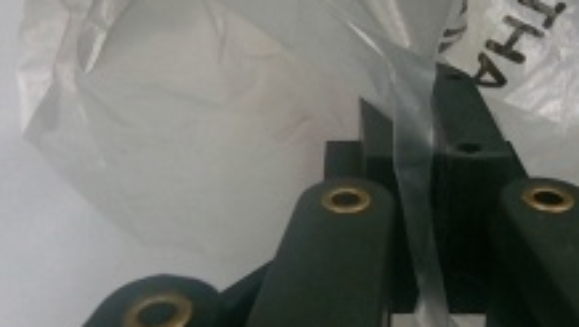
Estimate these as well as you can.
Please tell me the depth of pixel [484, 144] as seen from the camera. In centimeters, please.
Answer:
8 cm.
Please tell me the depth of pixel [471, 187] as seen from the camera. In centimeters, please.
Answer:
8 cm.
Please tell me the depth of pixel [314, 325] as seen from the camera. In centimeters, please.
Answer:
6 cm.
